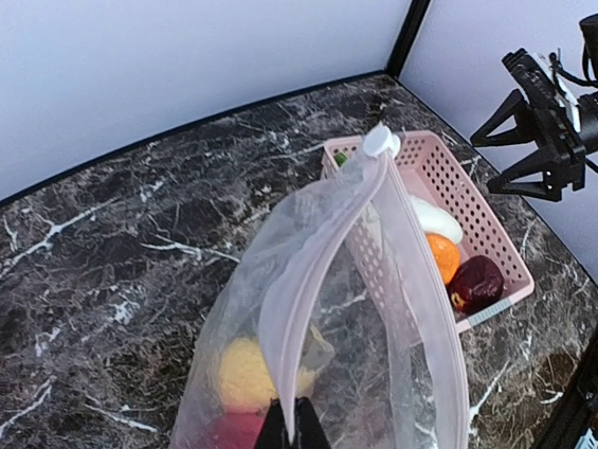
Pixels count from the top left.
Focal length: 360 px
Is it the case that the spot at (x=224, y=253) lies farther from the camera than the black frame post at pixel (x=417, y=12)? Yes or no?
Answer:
no
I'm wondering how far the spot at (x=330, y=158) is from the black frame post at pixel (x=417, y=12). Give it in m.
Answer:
0.512
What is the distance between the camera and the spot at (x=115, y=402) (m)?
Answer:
0.323
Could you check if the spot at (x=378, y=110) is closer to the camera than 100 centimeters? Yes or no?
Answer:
yes
